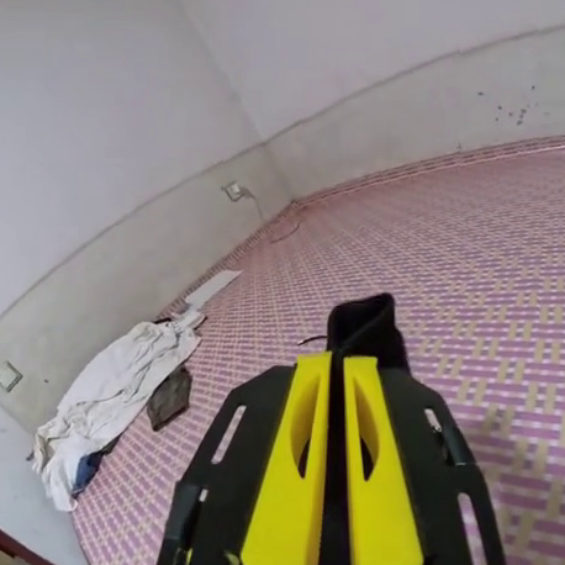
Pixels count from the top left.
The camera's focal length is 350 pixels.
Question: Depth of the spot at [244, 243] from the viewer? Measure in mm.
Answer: Roughly 1961 millimeters

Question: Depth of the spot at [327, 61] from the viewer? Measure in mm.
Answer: Roughly 1576 millimeters

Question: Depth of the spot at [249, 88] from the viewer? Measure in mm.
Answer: Roughly 1928 millimeters

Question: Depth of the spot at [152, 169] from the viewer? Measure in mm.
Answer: Roughly 1653 millimeters

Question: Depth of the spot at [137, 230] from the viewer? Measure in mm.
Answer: Roughly 1579 millimeters

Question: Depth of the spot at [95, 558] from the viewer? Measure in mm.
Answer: Roughly 507 millimeters

